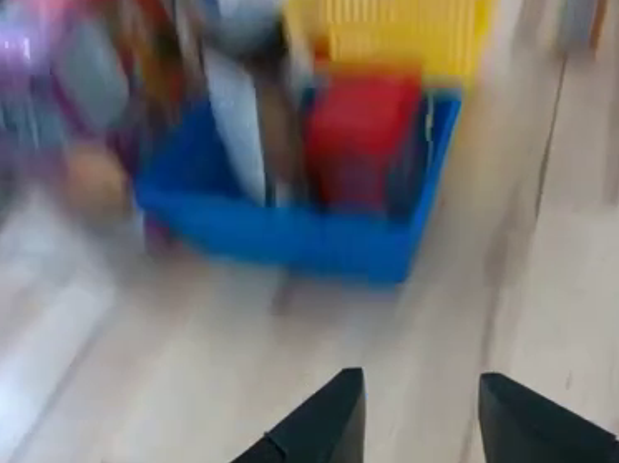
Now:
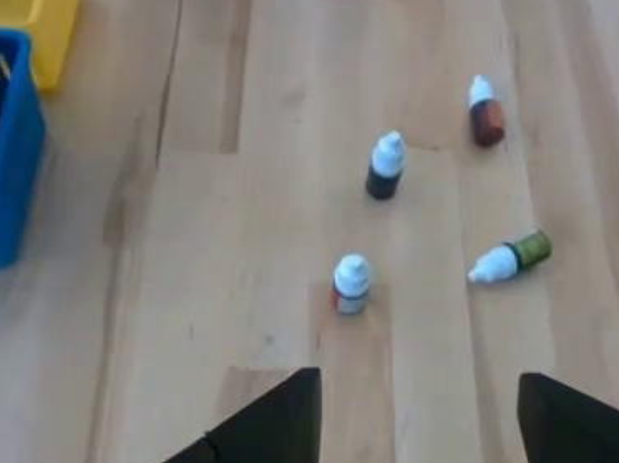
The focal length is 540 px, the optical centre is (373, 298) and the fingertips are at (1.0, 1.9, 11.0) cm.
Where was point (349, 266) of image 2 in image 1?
out of view
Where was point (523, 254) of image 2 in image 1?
out of view
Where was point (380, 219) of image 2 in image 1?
out of view
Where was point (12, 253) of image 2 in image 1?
[403, 273]
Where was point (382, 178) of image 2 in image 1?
out of view
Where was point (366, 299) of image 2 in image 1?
out of view
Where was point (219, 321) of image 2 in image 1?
[602, 371]
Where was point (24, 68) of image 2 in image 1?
[456, 120]
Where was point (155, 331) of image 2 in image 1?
[532, 368]
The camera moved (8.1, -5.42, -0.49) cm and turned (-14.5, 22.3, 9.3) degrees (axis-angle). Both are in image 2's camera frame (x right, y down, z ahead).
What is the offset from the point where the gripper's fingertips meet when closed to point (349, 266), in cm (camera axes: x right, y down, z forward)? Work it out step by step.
Match in image 1: out of view, so can't triangulate
Depth by eye ≈ 25.0 cm
Right of the camera = (x − centre x) × depth ÷ focal length = (349 − 373) × 25.0 ÷ 540 = -1.1 cm
Down from the camera = (y − centre y) × depth ÷ focal length = (266 − 298) × 25.0 ÷ 540 = -1.5 cm
From the fingertips = (right, down, depth) − fingertips = (-1.1, -1.5, 25.0) − (1.0, 1.9, 11.0) = (-2.1, -3.4, 14.0) cm
Between the fingers? no
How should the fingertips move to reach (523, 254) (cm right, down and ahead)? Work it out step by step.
Match in image 1: out of view, so can't triangulate
Depth by eye ≈ 29.4 cm
Right of the camera = (x − centre x) × depth ÷ focal length = (523 − 373) × 29.4 ÷ 540 = 8.2 cm
Down from the camera = (y − centre y) × depth ÷ focal length = (254 − 298) × 29.4 ÷ 540 = -2.4 cm
From the fingertips = (right, down, depth) − fingertips = (8.2, -2.4, 29.4) − (1.0, 1.9, 11.0) = (7.2, -4.3, 18.4) cm
Between the fingers? no
